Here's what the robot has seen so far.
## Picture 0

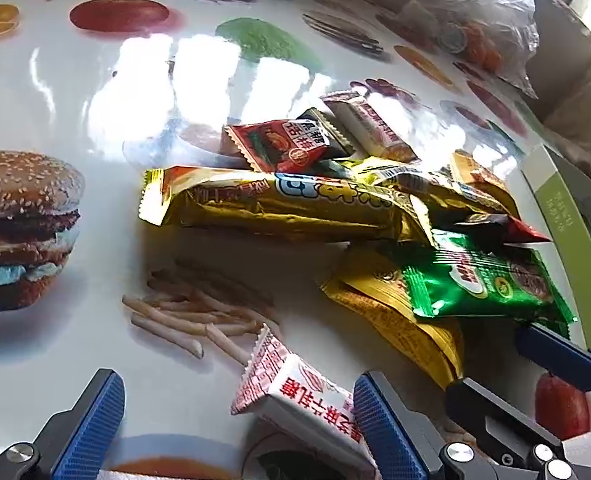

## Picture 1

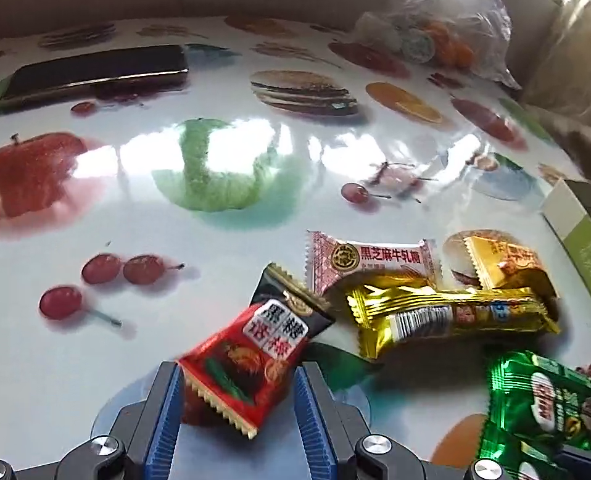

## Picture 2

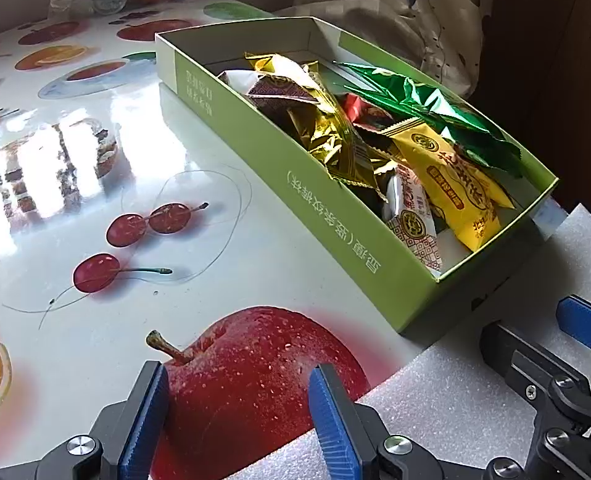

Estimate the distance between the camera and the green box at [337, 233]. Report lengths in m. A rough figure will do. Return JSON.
{"answer_m": 0.16}
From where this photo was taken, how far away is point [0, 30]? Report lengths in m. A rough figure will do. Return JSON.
{"answer_m": 0.38}
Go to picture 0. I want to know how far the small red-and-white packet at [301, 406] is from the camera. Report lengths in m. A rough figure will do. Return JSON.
{"answer_m": 0.11}
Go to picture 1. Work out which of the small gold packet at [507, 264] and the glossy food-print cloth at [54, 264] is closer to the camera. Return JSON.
{"answer": "glossy food-print cloth"}
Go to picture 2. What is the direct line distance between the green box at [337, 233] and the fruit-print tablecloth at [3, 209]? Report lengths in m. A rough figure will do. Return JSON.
{"answer_m": 0.17}
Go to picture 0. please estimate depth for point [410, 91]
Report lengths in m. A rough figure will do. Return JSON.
{"answer_m": 0.32}
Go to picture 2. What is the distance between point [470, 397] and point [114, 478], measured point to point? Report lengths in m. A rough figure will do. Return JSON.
{"answer_m": 0.12}
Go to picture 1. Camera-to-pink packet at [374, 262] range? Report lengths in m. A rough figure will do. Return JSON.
{"answer_m": 0.17}
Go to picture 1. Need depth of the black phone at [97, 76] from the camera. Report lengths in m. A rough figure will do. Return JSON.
{"answer_m": 0.26}
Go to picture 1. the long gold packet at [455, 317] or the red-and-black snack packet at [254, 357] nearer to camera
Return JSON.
{"answer": "red-and-black snack packet"}
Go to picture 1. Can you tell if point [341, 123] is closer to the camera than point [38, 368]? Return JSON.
{"answer": false}
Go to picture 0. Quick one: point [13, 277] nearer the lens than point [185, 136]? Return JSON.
{"answer": true}
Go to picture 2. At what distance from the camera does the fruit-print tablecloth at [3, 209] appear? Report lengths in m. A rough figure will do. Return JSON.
{"answer_m": 0.15}
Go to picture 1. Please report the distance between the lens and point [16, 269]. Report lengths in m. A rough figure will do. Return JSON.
{"answer_m": 0.15}
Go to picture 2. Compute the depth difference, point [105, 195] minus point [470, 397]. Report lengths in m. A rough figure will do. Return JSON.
{"answer_m": 0.04}
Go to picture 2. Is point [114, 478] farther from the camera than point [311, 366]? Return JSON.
{"answer": false}
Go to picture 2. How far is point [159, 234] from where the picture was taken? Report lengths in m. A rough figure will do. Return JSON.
{"answer_m": 0.16}
